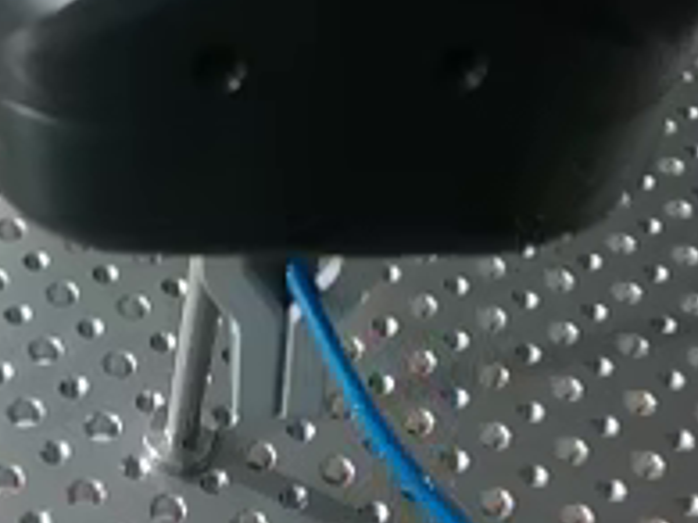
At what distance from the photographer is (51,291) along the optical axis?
293mm

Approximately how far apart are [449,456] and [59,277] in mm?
116

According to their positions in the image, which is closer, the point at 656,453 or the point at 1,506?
the point at 1,506

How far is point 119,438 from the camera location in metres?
0.265

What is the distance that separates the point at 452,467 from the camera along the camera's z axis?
0.286m

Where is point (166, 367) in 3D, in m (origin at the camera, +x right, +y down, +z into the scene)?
(-0.048, 0.028, 0.283)

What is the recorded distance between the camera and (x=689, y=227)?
0.359m

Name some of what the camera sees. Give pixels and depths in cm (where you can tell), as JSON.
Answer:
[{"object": "blue cable", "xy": [427, 499]}, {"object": "thin upright post", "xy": [195, 370], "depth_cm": 24.1}]

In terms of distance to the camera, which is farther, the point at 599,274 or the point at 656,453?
the point at 599,274

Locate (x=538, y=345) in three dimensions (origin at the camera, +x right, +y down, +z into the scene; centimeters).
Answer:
(5.3, 2.4, 31.4)

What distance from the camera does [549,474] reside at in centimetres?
28.6

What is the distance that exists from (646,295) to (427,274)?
6.5cm

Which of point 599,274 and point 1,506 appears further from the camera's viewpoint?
point 599,274

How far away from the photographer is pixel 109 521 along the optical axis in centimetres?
25.0

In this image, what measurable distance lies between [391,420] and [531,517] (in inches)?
1.64

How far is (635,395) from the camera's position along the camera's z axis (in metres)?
0.311

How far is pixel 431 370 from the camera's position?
11.81 inches

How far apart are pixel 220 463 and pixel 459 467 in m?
0.064
